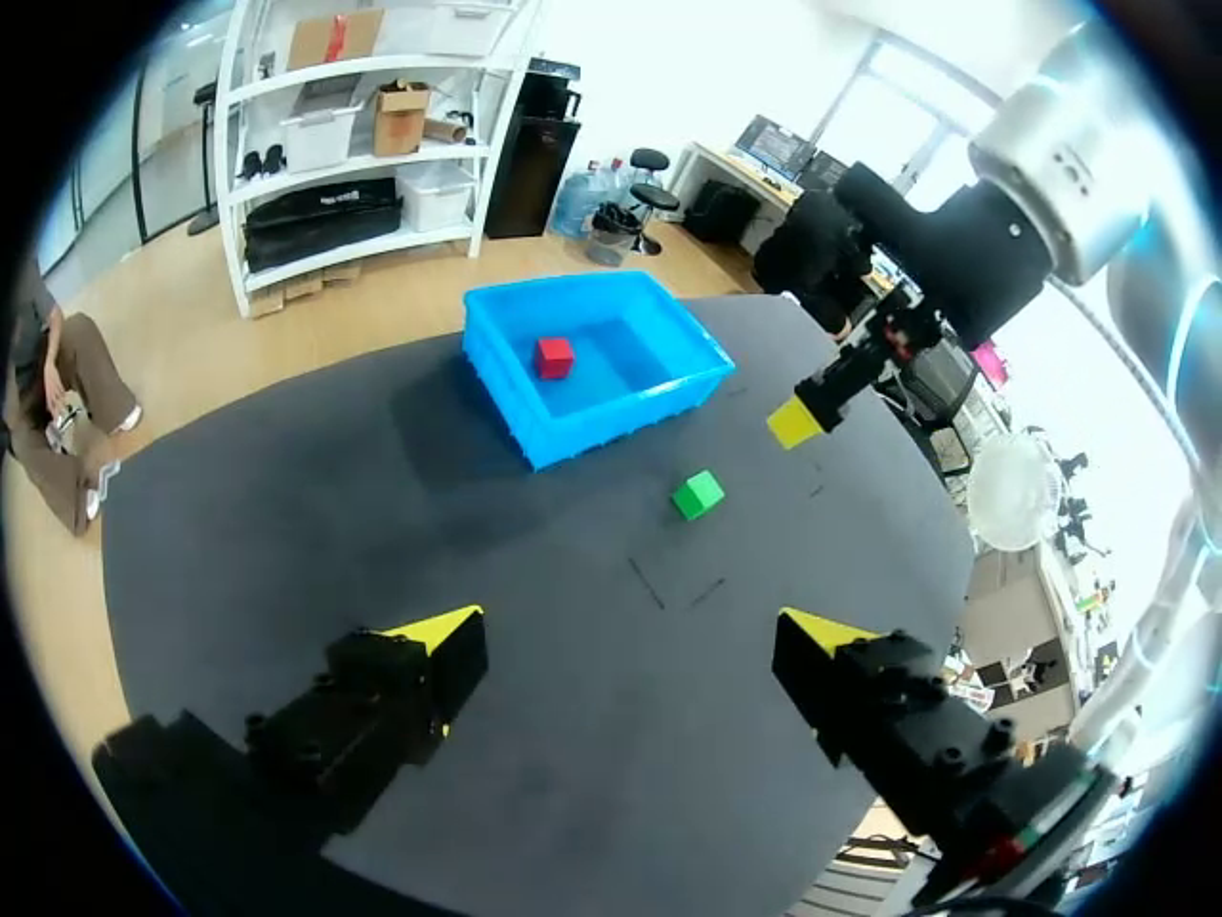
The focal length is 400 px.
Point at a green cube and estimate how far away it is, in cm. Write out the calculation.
Pixel: (701, 491)
Opposite edges: (680, 508), (717, 481)
Size in pixels = √((717 - 680)² + (508 - 481)²) = 46 px
Actual size ≈ 4.1 cm
Distance = focal length × actual size / size in pixels = 400 × 4.1 / 46 = 35.7 cm
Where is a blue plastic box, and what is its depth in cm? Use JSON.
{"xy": [646, 362], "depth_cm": 45.5}
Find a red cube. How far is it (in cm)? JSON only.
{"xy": [554, 354], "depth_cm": 36.3}
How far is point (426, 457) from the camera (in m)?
0.298
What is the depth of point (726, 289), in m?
2.293
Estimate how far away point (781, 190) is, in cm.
199.9
